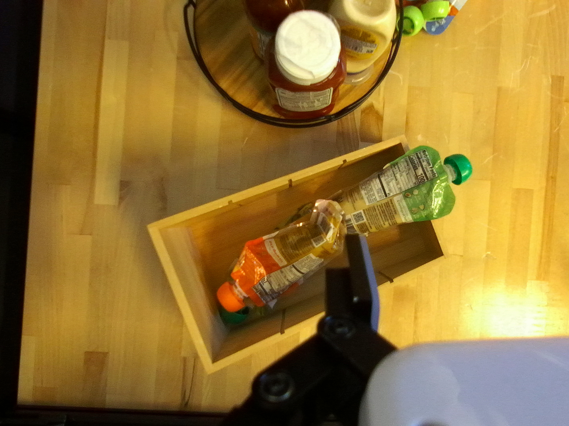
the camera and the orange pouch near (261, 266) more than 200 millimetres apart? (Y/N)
Y
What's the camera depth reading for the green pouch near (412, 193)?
435 millimetres
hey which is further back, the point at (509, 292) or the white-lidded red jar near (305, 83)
the point at (509, 292)
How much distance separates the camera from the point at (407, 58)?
503 millimetres
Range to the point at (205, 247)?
495 millimetres
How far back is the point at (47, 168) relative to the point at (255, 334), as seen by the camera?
89 millimetres
